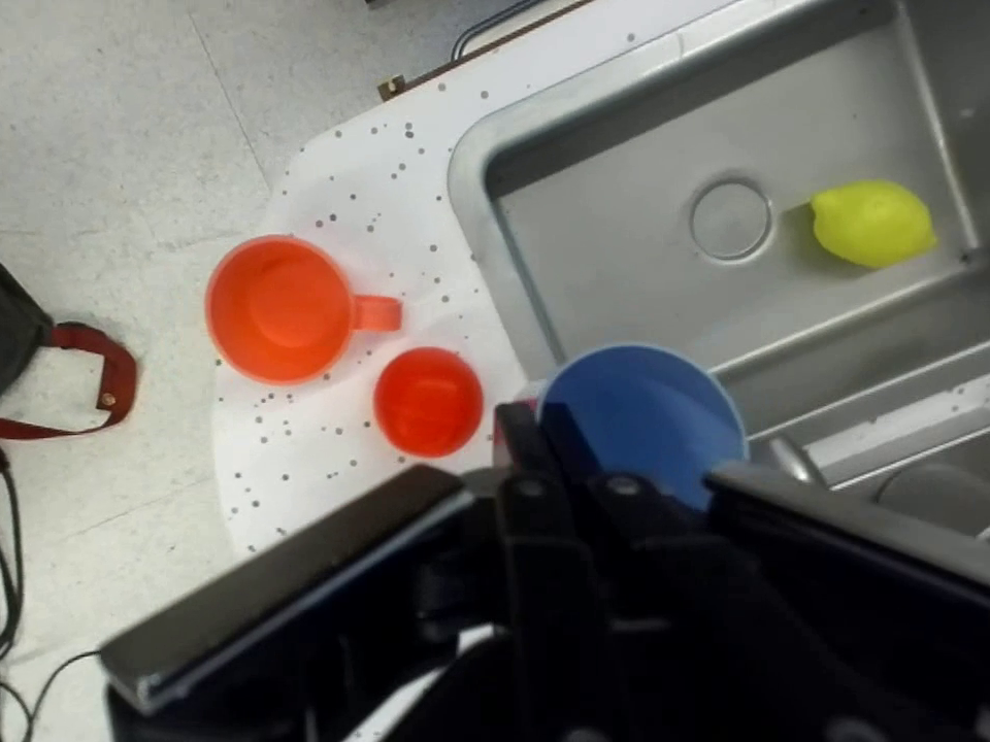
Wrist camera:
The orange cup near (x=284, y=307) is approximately 5.9 cm in width.
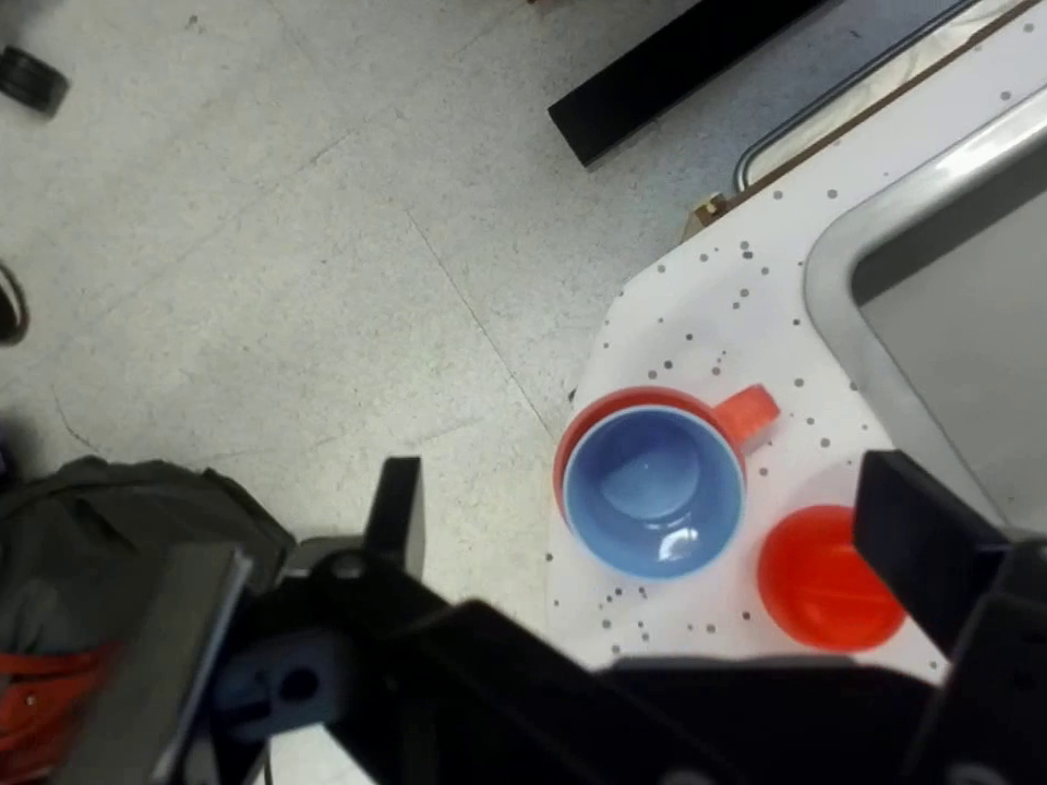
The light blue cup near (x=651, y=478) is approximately 5.5 cm in width.
